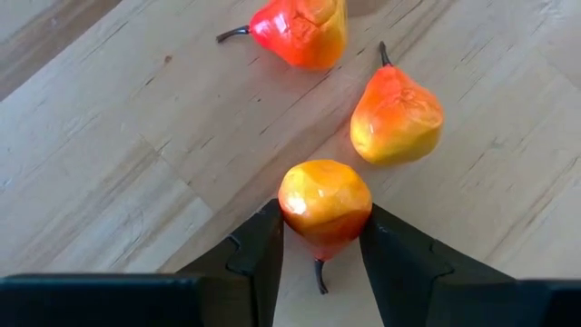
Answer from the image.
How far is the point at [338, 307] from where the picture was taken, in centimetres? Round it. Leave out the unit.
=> 11
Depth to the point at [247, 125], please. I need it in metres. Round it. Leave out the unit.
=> 0.11
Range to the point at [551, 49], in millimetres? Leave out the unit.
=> 125
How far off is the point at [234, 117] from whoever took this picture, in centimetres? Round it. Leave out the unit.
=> 11
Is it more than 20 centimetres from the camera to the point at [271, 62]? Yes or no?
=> no
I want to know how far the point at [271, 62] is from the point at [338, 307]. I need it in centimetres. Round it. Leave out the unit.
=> 10
